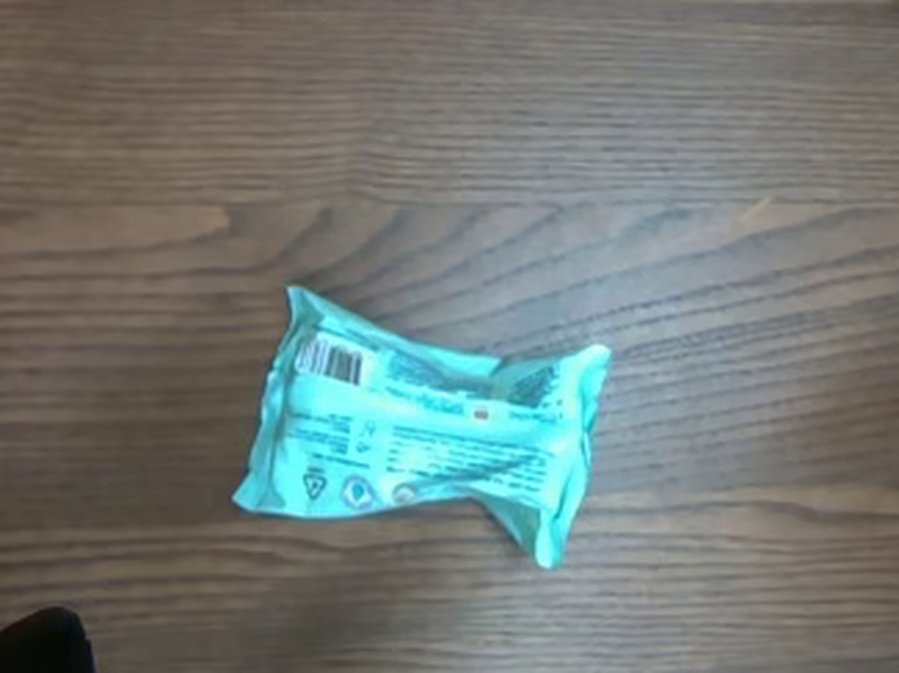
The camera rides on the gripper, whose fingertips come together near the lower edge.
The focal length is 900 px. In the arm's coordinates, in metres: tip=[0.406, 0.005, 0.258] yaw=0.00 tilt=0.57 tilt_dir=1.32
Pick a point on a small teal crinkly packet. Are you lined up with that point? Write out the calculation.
Small teal crinkly packet: at (426, 423)
Where the gripper would land: (445, 498)
Gap right in the image ≈ -0.007 m
Gap up in the image ≈ 0.027 m
Image right, in the arm's axes = (cos(yaw), sin(yaw)) = (cos(0.00), sin(0.00)) = (1.000, 0.000)
Image up, in the arm's axes = (-sin(yaw), cos(yaw)) = (0.000, 1.000)
Move = gap right × image right + gap up × image up = -0.007 × (1.000, 0.000) + 0.027 × (0.000, 1.000) = (-0.007, 0.027) m
Goal = tip + move = (0.406, 0.005) + (-0.007, 0.027) = (0.399, 0.032) m
Distance to move = √((-0.007)² + 0.027²) = 0.028 m
Lined up (within 0.02 m)? 0.028 ≥ 0.02, so no
